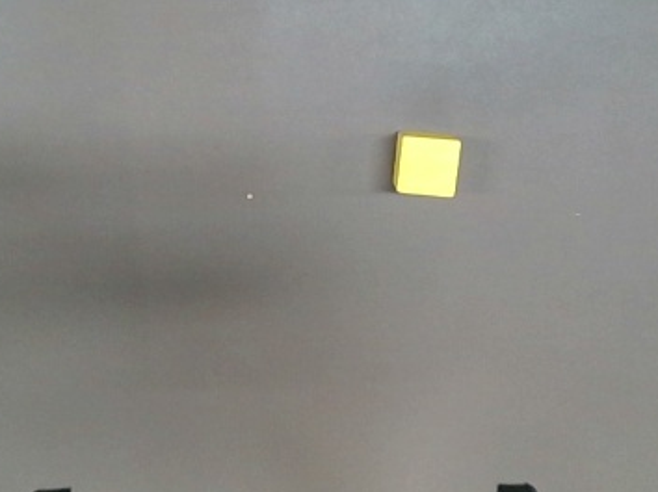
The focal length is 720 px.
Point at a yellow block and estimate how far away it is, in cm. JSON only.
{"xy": [428, 164], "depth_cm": 61.1}
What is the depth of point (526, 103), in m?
0.64
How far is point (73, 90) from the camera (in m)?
0.65
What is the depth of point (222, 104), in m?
0.65
